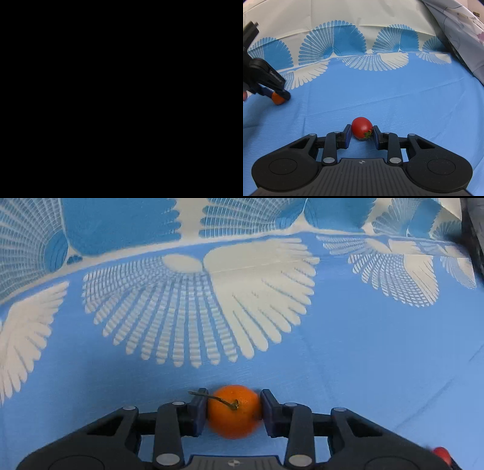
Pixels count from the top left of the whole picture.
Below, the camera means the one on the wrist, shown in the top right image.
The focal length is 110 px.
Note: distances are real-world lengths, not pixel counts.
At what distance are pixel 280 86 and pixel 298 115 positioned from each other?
0.07 metres

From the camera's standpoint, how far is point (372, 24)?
1.206 ft

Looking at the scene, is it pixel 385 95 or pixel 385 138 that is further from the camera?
pixel 385 95

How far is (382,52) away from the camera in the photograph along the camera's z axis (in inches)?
16.53

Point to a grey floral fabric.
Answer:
(461, 30)

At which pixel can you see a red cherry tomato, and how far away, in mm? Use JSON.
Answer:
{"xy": [361, 127], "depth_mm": 129}

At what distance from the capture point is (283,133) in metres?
0.16

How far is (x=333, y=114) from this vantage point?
194 millimetres

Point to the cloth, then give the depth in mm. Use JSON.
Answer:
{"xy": [393, 97], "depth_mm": 222}

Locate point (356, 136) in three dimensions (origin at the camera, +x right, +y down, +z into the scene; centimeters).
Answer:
(-0.7, 4.3, 13.3)

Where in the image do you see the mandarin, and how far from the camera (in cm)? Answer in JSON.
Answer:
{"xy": [277, 99], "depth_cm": 19.9}

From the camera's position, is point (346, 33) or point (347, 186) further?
point (346, 33)

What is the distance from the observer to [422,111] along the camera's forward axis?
0.622ft

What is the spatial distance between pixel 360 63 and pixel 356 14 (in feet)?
0.68

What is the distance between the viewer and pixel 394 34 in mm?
412

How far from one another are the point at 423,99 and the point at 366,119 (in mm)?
150

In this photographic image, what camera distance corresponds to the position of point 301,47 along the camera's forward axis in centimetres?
33.6

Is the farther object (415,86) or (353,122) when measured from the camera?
(415,86)

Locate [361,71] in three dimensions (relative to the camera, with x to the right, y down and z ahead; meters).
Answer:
(-0.002, -0.082, 0.306)

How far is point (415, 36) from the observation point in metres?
0.44

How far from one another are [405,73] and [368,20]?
0.858 feet
